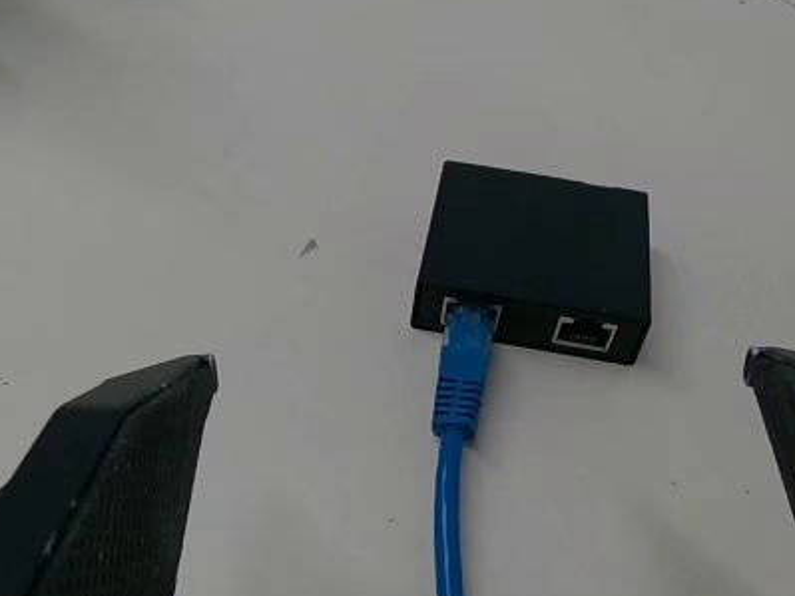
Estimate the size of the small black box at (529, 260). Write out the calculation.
Physical size ≈ 5.4 cm
Edges: (427, 243), (647, 280)
Apparent size = √((647 - 427)² + (280 - 243)²) = 223 px
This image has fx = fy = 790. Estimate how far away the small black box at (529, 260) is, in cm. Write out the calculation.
Distance = focal length · physical size / apparent size = 790 · 5.4 / 223 = 19.1 cm
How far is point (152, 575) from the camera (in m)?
0.08
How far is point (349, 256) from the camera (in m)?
0.21
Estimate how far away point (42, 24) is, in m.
0.26
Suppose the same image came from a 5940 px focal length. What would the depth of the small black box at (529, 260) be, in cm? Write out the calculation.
Distance = focal length · physical size / apparent size = 5940 · 5.4 / 223 = 143.8 cm
